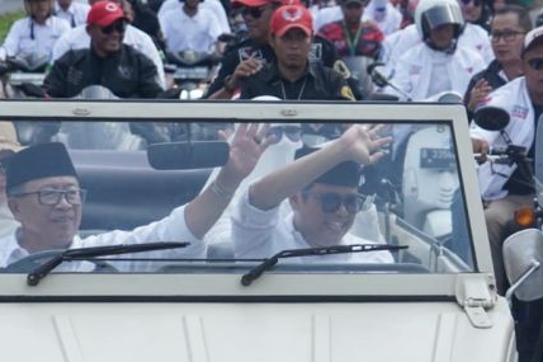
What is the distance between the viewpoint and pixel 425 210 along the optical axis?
469 cm

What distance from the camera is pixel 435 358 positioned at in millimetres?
4116

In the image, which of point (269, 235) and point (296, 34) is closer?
point (269, 235)

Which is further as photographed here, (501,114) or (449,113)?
(501,114)

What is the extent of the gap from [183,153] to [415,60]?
22.9ft

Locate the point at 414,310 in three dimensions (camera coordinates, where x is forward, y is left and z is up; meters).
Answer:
(4.38, -0.36, -0.33)

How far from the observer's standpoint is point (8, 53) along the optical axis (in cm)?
1388

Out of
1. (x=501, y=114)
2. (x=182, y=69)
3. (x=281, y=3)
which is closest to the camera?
(x=501, y=114)

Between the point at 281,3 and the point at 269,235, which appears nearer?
the point at 269,235

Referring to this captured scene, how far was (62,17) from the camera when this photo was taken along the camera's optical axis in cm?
1551

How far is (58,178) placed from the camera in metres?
4.63

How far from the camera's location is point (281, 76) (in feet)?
27.4

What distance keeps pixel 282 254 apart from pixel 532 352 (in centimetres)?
268

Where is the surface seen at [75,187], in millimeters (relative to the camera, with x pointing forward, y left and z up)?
(4630, 533, -17)

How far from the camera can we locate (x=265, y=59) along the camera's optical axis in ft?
30.7

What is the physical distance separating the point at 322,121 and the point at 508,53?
4911mm

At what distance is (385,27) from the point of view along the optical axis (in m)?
18.3

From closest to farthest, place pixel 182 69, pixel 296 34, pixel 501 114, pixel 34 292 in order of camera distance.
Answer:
pixel 34 292 < pixel 501 114 < pixel 296 34 < pixel 182 69

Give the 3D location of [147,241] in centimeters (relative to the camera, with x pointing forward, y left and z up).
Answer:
(452, 33, -16)

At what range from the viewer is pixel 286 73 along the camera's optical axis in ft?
27.2

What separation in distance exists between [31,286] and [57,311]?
12 centimetres

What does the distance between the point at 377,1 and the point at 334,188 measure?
1419 centimetres

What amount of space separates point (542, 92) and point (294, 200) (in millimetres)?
2937
